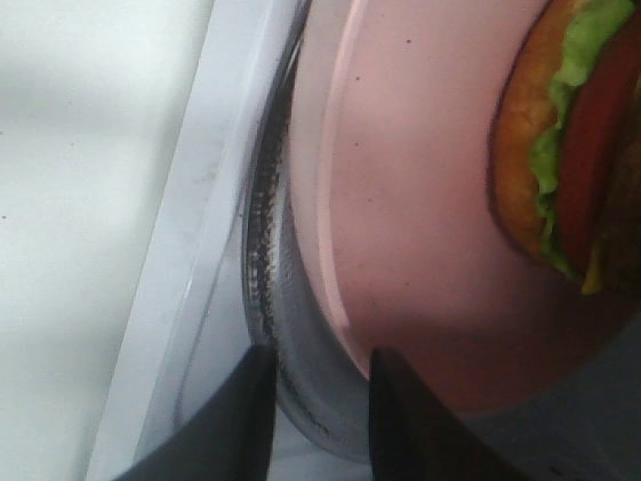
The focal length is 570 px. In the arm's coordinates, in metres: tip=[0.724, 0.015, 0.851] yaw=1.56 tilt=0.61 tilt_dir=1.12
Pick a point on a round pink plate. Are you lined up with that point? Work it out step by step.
Round pink plate: pixel (421, 216)
Spot straight below the gripper: (230, 267)
Gap right in the picture ≈ 0.061 m
Gap up in the picture ≈ 0.001 m
Picture right, in the arm's axes = (cos(yaw), sin(yaw)) = (cos(1.56), sin(1.56)) = (0.011, 1.000)
Picture up, in the arm's axes = (-sin(yaw), cos(yaw)) = (-1.000, 0.011)
Move = gap right × picture right + gap up × picture up = 0.061 × (0.011, 1.000) + 0.001 × (-1.000, 0.011) = (0.000, 0.061) m
Goal = tip + move = (0.724, 0.015) + (0.000, 0.061) = (0.724, 0.076) m
Distance to move = √(0.000² + 0.061²) = 0.061 m
Lined up (within 0.02 m)? 0.061 ≥ 0.02, so no
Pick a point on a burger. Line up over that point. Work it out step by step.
Burger: pixel (586, 160)
Spot straight below the gripper: (230, 267)
Gap right in the picture ≈ 0.086 m
Gap up in the picture ≈ 0.027 m
Picture right, in the arm's axes = (cos(yaw), sin(yaw)) = (cos(1.56), sin(1.56)) = (0.011, 1.000)
Picture up, in the arm's axes = (-sin(yaw), cos(yaw)) = (-1.000, 0.011)
Move = gap right × picture right + gap up × picture up = 0.086 × (0.011, 1.000) + 0.027 × (-1.000, 0.011) = (-0.026, 0.086) m
Goal = tip + move = (0.724, 0.015) + (-0.026, 0.086) = (0.698, 0.101) m
Distance to move = √((-0.026)² + 0.086²) = 0.090 m
Lined up to begin with (within 0.02 m)? 0.090 ≥ 0.02, so no
